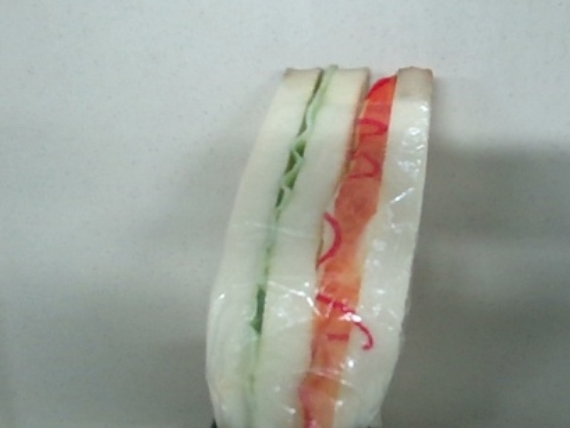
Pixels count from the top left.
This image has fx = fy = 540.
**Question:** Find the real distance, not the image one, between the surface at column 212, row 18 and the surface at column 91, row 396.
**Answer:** 158 millimeters

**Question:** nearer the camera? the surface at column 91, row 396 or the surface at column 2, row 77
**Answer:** the surface at column 2, row 77

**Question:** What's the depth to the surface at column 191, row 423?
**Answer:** 225 millimeters

